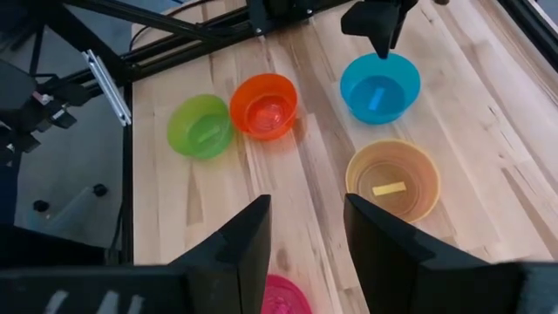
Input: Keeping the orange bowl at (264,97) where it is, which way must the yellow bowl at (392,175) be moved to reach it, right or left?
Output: left
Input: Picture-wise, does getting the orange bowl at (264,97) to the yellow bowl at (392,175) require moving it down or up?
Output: down
